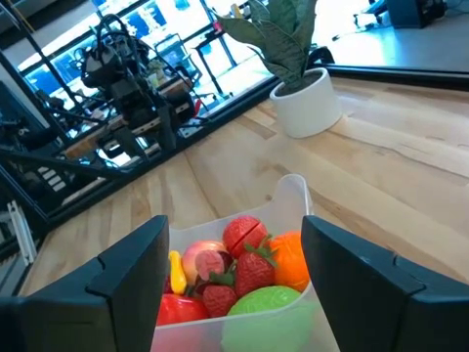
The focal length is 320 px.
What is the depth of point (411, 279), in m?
0.06
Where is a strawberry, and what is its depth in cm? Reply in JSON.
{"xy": [218, 297], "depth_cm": 26.1}
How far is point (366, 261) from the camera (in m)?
0.07
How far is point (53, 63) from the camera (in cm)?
356.1
